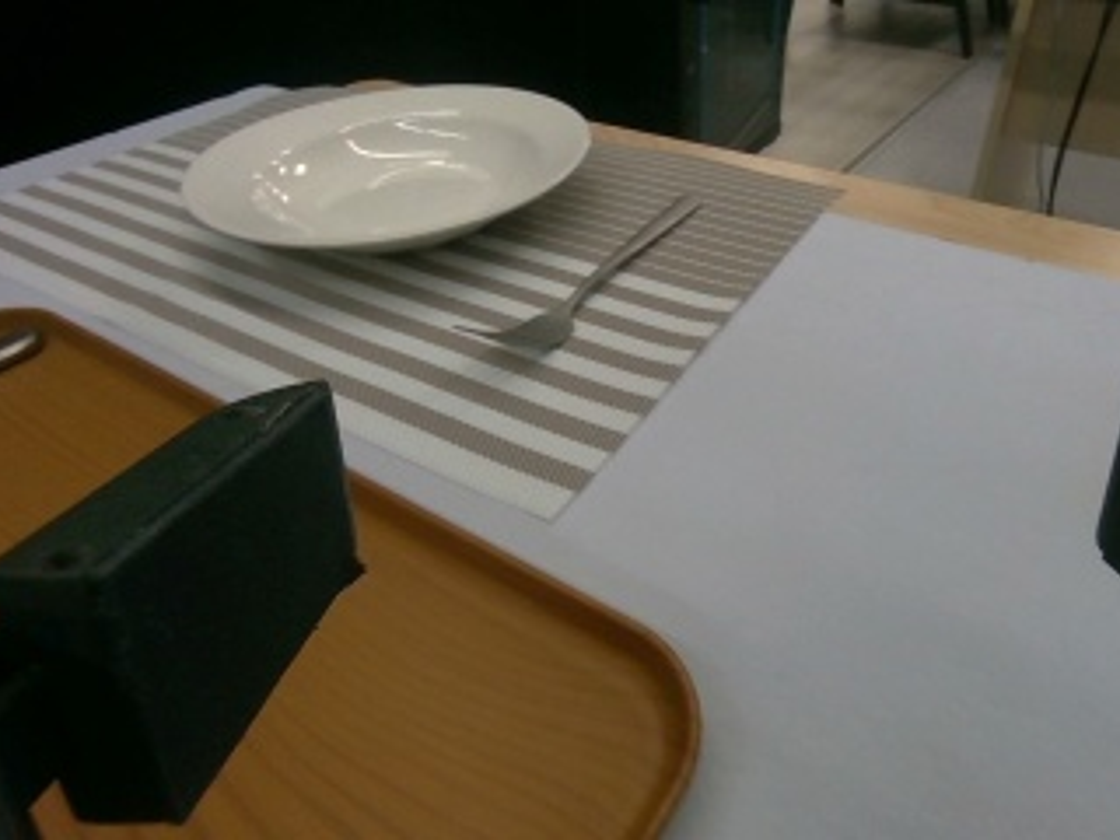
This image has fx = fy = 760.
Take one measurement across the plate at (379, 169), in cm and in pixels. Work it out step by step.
Physical size ≈ 20.3 cm
Edges: (183, 196), (586, 146)
Apparent size = √((586 − 183)² + (196 − 146)²) = 406 px
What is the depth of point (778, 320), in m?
0.34
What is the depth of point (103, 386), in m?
0.31
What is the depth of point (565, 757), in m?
0.19
